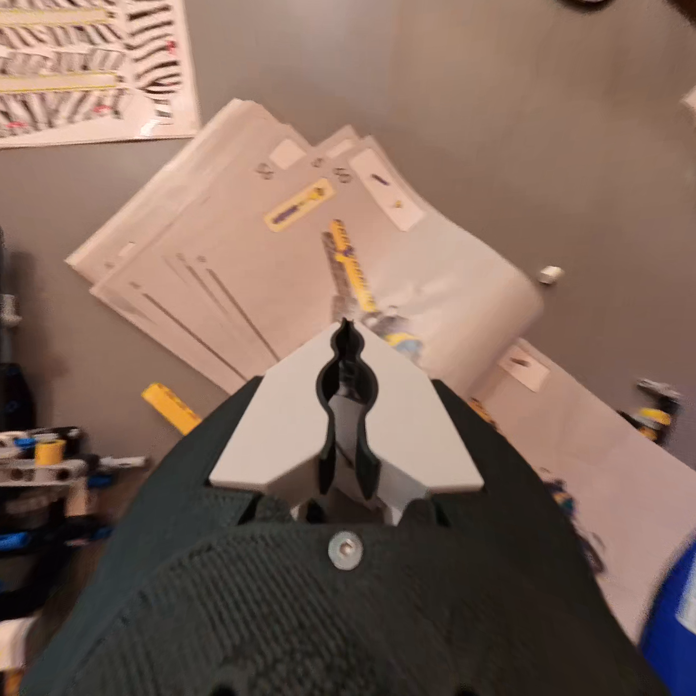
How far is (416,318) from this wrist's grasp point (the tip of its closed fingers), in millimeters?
35

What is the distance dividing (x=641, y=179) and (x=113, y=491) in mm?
366

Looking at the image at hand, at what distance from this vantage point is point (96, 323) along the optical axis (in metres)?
0.15

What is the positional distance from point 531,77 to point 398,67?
0.09 metres

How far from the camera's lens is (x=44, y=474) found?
0.12 metres

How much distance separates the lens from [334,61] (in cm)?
17.3

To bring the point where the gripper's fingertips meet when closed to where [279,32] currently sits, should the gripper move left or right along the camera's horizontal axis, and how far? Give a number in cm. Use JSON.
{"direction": "left", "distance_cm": 4.0}

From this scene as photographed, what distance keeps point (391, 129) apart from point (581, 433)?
8.46 inches

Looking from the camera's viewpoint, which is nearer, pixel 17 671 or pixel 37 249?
pixel 17 671

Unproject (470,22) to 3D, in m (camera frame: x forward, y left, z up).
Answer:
(0.185, -0.078, 0.206)

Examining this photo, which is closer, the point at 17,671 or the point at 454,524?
the point at 454,524

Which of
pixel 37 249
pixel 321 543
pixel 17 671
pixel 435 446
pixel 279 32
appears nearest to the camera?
pixel 321 543

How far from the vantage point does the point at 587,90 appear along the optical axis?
0.633 feet

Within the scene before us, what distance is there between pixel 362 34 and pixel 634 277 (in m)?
0.23

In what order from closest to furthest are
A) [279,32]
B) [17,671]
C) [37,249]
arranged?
[17,671] → [37,249] → [279,32]

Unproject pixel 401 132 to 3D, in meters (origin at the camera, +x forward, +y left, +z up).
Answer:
(0.176, -0.032, 0.130)

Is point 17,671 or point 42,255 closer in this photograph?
point 17,671

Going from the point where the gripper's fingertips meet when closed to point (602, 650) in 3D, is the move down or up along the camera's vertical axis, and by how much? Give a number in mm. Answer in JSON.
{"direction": "down", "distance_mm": 56}

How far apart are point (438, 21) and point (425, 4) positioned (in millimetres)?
13

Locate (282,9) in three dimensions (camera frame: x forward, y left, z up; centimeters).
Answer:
(17.1, 3.8, 19.8)

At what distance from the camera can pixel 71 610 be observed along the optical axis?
5.52 inches

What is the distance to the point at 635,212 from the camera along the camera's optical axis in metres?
0.19

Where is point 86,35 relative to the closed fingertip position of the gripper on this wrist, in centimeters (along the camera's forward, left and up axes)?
(0.3, 14.0, 15.3)

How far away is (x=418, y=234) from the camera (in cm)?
16.5

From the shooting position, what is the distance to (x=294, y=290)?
15.7 centimetres

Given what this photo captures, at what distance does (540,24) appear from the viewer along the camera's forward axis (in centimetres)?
19.1

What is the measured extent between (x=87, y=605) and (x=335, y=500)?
0.13 m
